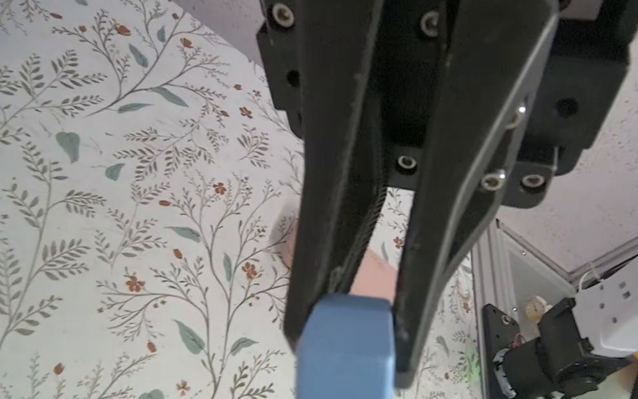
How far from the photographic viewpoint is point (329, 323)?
7.1 centimetres

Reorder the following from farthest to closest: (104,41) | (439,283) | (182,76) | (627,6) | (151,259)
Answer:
(182,76) → (104,41) → (151,259) → (627,6) → (439,283)

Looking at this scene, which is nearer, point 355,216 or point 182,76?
point 355,216

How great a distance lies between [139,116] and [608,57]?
0.429 m

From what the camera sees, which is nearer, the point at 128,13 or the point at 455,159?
the point at 455,159

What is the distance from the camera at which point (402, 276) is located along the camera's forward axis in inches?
3.32

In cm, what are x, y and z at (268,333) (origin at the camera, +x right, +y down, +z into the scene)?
(-4.7, 11.7, 39.1)

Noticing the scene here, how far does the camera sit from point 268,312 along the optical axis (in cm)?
40.4

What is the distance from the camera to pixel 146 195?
1.336 feet

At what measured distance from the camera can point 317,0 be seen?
10.9cm

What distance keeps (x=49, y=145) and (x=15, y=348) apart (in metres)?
0.168

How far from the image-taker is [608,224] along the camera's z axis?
763mm

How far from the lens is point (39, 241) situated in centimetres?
33.4

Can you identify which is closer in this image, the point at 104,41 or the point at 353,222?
the point at 353,222

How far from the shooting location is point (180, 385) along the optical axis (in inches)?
12.75

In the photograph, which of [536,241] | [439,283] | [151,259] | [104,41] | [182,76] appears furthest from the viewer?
[536,241]

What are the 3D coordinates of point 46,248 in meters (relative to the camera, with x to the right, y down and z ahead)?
(-0.203, 0.037, 0.334)

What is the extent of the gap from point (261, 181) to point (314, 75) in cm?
40.3

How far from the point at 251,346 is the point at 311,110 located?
315 mm

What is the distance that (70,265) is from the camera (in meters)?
0.335

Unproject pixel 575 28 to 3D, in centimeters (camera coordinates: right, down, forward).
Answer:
(6.5, -4.0, 11.3)

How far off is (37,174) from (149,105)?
14.0 cm

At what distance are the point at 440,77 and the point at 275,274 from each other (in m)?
0.359
